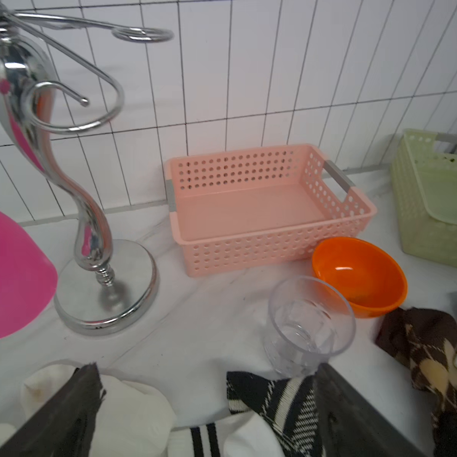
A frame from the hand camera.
Q1. Is the glossy orange plastic bowl located at 358,272 closest to the left or right edge of the photo?
A1. Right

Q2. Was the camera aimed too far right to have the glossy orange plastic bowl located at 358,272 centred?
A2. No

Q3. Relative to the socks located at 269,400, is a leftward gripper move in the camera view a move toward or away from it?
A3. Away from

